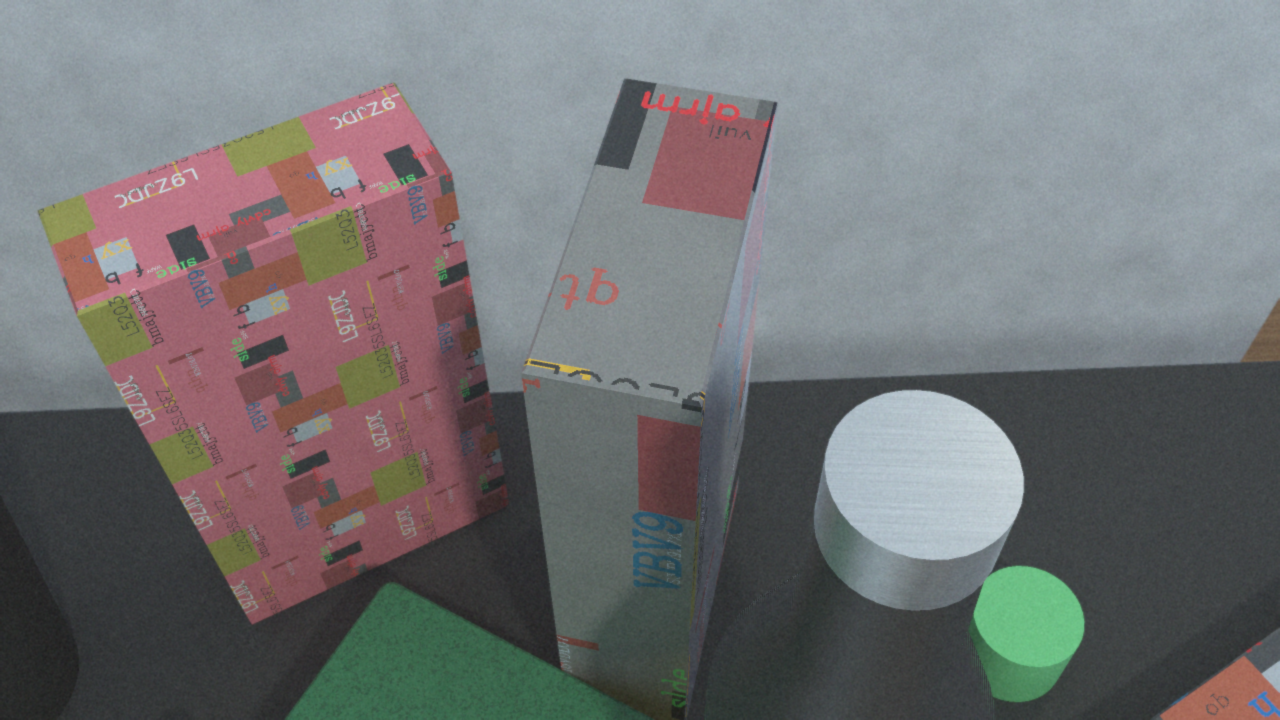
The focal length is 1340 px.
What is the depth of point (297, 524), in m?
0.409
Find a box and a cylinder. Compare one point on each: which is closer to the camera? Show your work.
Box: pixel (649, 386), depth ≈ 27.1 cm
Cylinder: pixel (1025, 631), depth ≈ 40.6 cm
Compare the depths: 27.1 < 40.6
Answer: box
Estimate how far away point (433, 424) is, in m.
0.406
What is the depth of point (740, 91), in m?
0.806
